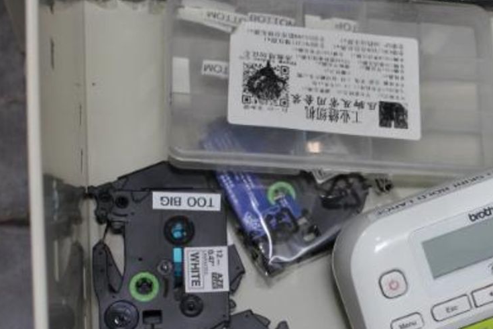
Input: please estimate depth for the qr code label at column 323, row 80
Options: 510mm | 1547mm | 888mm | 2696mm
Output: 888mm
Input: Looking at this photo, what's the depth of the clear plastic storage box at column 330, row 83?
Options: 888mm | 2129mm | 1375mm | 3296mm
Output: 888mm
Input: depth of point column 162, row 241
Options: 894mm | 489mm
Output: 894mm
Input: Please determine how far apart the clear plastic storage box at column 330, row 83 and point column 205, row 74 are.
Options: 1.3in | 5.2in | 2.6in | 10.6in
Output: 2.6in
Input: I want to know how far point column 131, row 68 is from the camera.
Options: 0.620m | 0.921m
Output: 0.921m
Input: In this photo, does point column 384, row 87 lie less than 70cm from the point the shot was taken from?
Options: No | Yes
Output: No
